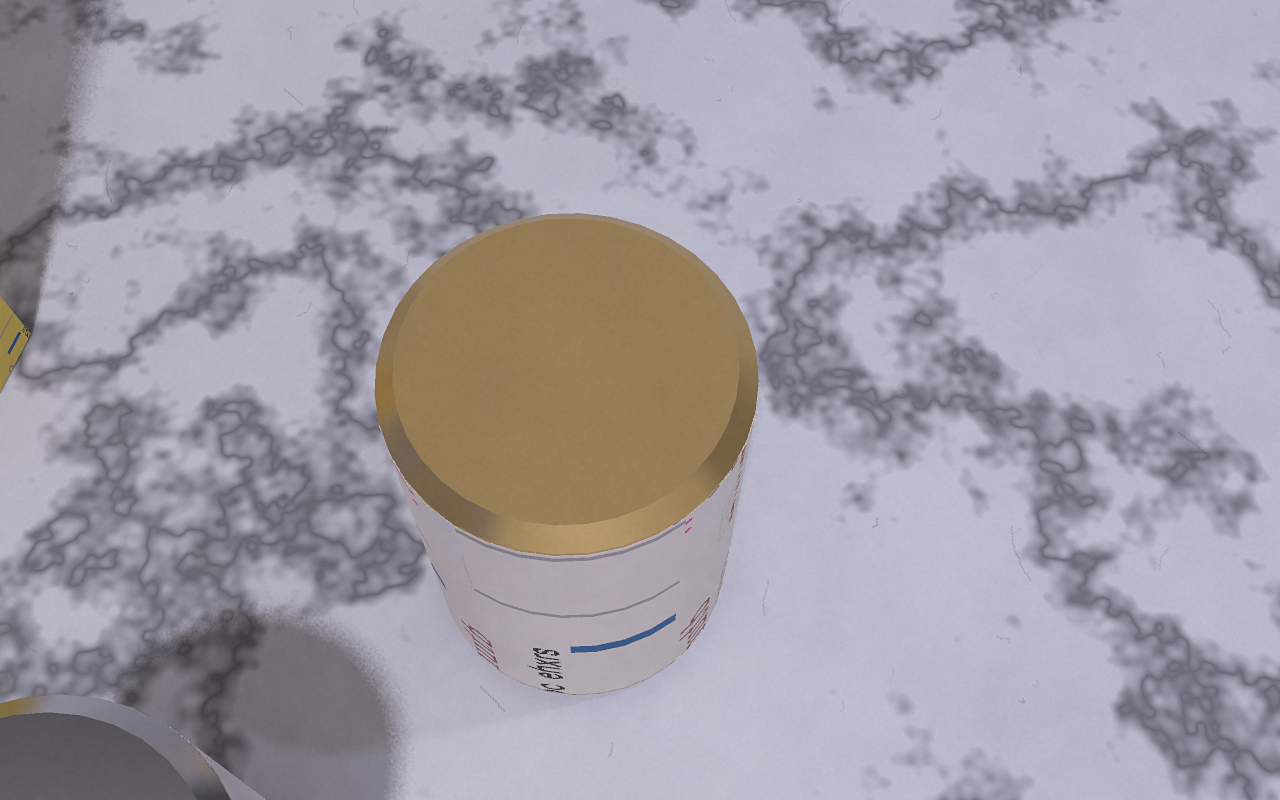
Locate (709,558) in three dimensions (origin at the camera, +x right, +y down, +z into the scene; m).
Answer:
(0.015, 0.034, 0.289)

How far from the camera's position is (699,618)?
0.33m

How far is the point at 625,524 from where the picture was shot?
0.24m

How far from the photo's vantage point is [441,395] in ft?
0.83

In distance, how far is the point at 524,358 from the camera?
0.26m

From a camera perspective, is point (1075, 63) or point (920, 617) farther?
point (1075, 63)

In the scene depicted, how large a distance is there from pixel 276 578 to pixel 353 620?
0.02 metres

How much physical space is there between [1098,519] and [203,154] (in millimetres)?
282

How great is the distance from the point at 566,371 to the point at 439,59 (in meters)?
0.21

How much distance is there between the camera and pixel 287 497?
1.191 feet

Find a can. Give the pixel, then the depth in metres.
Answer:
[571,443], 0.250 metres

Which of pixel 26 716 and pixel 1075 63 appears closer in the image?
pixel 26 716

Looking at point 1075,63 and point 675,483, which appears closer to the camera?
point 675,483

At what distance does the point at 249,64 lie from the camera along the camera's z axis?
1.406ft

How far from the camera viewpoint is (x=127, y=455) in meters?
0.37

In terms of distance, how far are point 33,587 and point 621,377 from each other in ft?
0.62

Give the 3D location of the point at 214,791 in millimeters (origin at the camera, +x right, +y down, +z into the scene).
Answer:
(-71, 65, 224)

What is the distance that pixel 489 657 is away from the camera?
0.33 m
